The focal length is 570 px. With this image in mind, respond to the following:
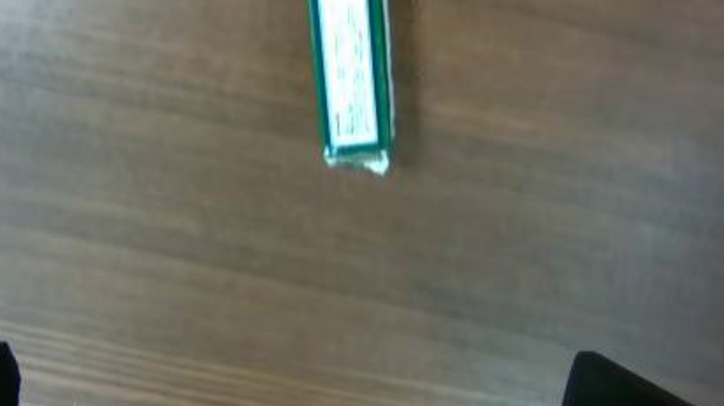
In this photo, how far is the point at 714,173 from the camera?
0.27 metres

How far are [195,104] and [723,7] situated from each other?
0.22 metres

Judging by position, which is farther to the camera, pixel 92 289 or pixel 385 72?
pixel 92 289

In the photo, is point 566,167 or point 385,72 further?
point 566,167

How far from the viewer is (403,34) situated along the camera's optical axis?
23.7 cm

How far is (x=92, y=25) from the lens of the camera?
0.731ft

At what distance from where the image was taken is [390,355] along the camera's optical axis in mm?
273

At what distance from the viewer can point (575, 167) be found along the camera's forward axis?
0.26 meters

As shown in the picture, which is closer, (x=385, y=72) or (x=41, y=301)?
(x=385, y=72)

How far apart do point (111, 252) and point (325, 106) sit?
12.2 cm

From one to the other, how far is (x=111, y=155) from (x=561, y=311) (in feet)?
0.70

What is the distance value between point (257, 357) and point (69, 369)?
3.55 inches

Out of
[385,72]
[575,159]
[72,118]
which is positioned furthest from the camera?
[575,159]

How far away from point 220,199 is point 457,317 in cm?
12.0

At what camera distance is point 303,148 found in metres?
0.24

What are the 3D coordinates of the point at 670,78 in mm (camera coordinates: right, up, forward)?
(128, 53, 253)

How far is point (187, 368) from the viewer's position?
0.870ft

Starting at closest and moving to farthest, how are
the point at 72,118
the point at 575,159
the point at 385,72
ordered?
the point at 385,72 → the point at 72,118 → the point at 575,159

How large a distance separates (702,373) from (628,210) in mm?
90

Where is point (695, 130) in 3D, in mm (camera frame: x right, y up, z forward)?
(141, 31, 260)

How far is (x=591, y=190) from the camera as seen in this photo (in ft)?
0.86

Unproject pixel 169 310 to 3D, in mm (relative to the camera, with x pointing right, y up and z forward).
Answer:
(-89, -49, 257)

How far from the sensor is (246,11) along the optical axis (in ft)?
0.75
